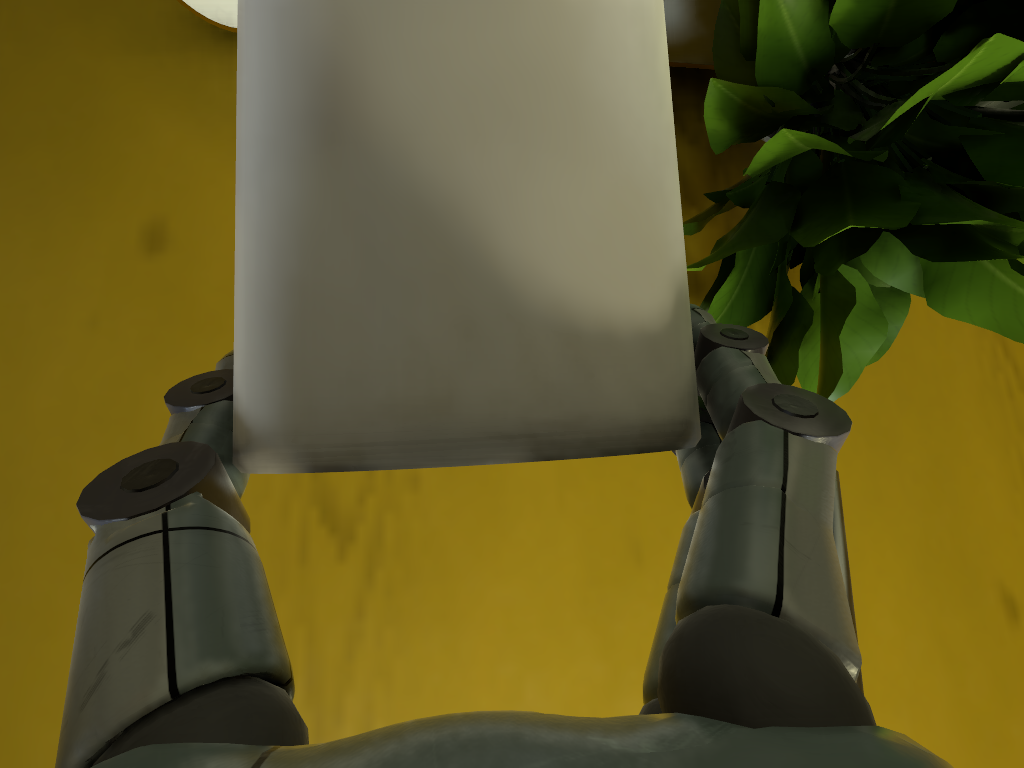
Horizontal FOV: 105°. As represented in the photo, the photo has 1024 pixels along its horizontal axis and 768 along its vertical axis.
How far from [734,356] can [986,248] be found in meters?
0.175

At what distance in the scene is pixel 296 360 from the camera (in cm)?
6.6

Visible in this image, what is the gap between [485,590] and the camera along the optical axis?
0.274 m

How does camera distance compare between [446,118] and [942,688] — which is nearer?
[446,118]

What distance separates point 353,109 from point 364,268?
1.12 inches

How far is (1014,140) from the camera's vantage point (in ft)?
0.610

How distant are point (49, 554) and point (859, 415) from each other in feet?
1.947

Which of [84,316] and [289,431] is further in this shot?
[84,316]

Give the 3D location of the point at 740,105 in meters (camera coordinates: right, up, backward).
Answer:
(0.123, 0.150, -0.213)

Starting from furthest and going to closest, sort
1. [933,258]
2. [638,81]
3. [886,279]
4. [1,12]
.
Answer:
[1,12], [886,279], [933,258], [638,81]

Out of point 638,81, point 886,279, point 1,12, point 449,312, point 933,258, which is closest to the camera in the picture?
point 449,312

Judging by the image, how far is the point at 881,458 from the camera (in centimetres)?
32.8

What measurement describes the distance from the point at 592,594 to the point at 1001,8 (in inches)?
14.27

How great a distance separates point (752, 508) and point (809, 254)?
1.027ft

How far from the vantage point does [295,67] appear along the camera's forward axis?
73 millimetres

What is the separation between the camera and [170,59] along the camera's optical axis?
1.016 feet

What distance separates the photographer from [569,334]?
6.5 cm

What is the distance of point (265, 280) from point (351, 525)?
0.239 m

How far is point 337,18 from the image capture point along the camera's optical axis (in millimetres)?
70

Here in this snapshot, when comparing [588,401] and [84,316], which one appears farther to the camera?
[84,316]

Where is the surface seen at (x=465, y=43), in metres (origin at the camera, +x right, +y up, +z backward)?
(-0.008, 0.058, -0.067)

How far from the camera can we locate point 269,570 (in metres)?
0.260

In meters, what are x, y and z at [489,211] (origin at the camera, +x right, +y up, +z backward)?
(-0.004, 0.028, -0.064)
